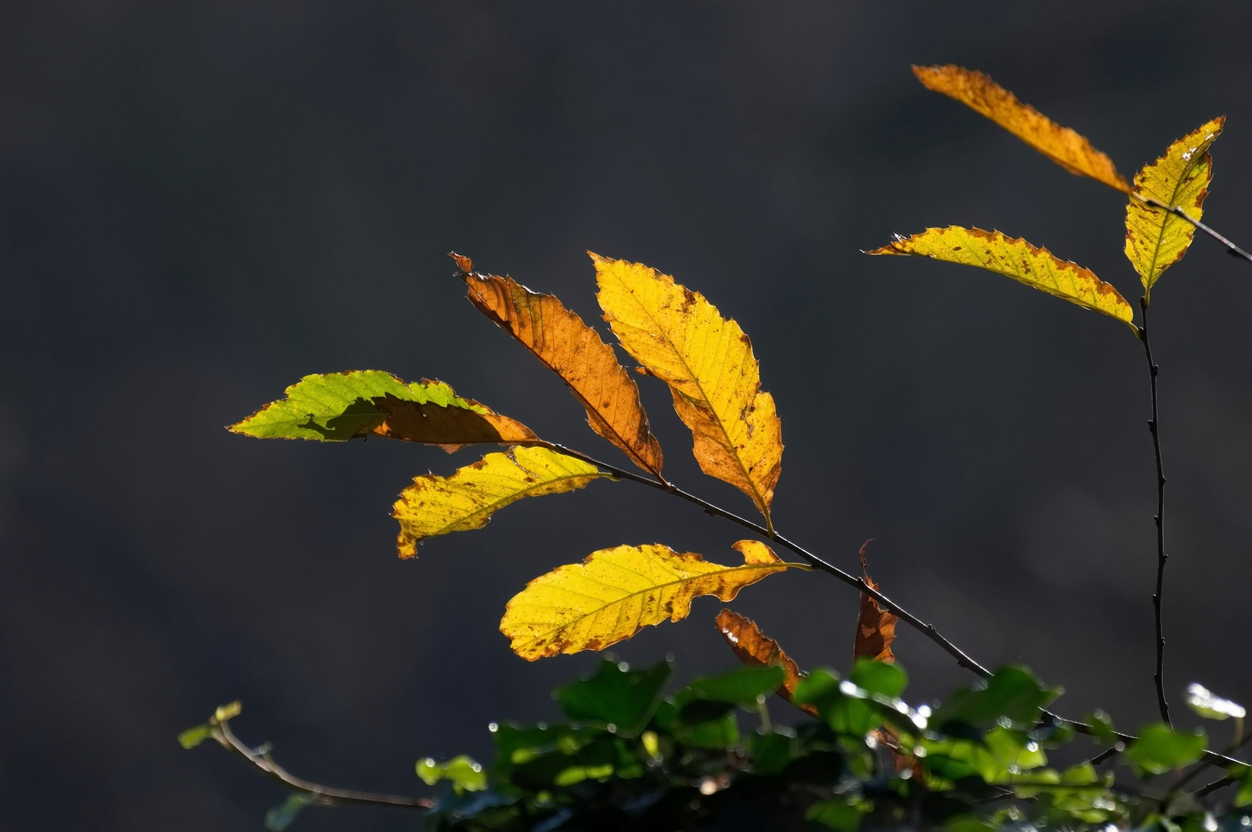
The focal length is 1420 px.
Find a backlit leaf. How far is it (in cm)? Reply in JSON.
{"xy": [380, 413], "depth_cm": 65.9}
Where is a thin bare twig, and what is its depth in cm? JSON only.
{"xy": [797, 549], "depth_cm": 70.4}
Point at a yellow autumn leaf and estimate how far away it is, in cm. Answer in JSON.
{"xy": [622, 595], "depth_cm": 70.2}
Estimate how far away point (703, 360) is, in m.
0.702
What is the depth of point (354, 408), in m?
0.658
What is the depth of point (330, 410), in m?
0.660
